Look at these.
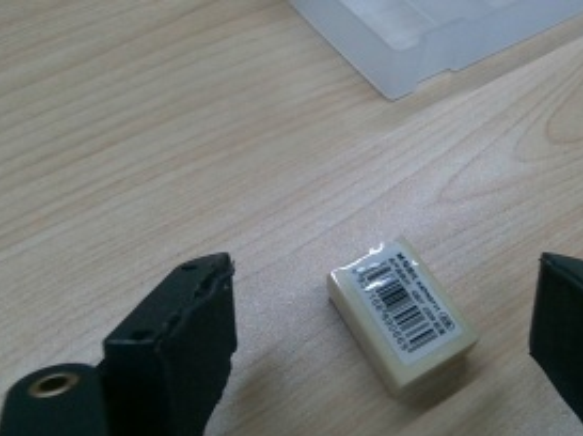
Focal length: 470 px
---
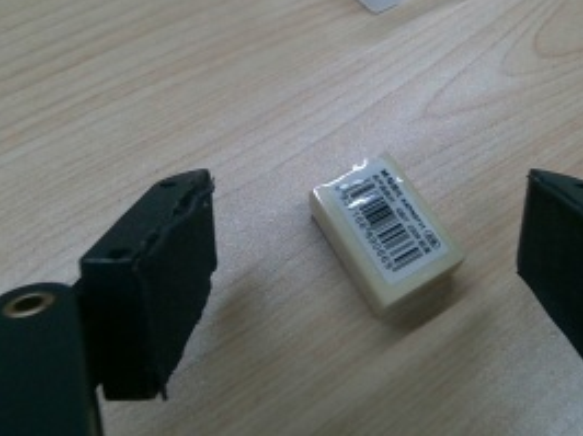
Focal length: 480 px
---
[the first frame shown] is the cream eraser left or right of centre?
right
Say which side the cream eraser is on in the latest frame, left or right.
right
